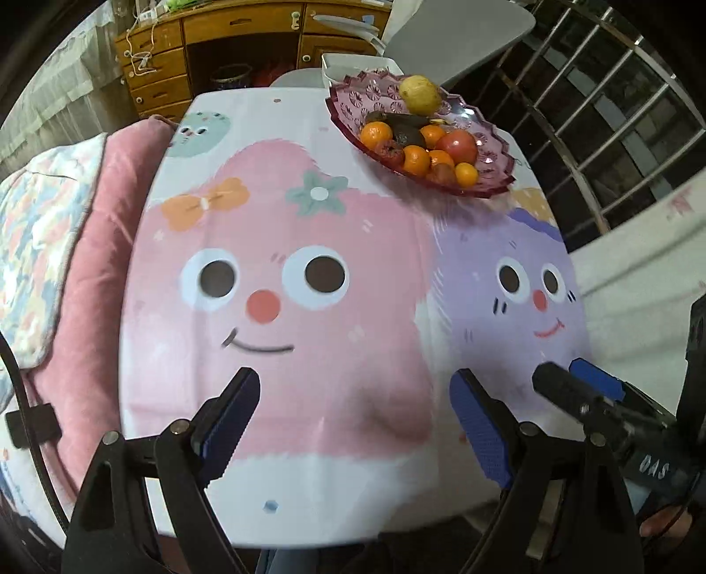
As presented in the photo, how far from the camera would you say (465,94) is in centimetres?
71.8

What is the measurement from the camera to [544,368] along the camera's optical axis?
11.9cm

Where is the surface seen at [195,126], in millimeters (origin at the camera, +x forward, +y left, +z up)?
(305, 241, 268)

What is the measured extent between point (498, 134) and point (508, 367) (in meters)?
0.486

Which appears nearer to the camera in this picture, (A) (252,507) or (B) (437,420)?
(A) (252,507)

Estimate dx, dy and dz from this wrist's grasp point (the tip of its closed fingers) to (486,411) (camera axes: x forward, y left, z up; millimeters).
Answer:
(-50, -47, -4)

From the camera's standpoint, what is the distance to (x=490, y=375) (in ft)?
0.914

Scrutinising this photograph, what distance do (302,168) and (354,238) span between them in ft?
0.390

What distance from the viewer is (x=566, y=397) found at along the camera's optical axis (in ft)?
0.331

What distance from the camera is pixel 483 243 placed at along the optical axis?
331 millimetres

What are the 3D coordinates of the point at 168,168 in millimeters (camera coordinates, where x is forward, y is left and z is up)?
(277, 248, 178)

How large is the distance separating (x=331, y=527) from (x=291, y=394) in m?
0.149

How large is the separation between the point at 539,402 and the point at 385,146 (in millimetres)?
370

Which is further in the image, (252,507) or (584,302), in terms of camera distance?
(584,302)

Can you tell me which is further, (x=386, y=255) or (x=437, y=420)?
(x=386, y=255)

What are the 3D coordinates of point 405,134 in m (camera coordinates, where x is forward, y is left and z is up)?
(0.287, -0.066, 0.204)

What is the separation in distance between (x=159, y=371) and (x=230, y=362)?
0.263ft

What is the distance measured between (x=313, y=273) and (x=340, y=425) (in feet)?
0.499

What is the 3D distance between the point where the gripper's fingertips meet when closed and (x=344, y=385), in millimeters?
126

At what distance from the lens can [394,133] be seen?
0.288 metres

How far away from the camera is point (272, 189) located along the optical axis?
0.963ft

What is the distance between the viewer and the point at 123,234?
15.48 inches

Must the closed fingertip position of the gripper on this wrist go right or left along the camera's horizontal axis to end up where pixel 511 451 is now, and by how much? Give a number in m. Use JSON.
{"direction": "right", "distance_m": 0.049}

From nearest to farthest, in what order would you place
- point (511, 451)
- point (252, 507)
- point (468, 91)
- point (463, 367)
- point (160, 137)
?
point (511, 451) < point (252, 507) < point (463, 367) < point (160, 137) < point (468, 91)

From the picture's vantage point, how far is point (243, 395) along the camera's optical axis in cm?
9.6

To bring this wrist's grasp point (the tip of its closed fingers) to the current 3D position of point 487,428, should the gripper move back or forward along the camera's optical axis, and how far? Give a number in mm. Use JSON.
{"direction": "back", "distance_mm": 54}

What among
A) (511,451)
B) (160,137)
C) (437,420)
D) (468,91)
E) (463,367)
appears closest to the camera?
(511,451)
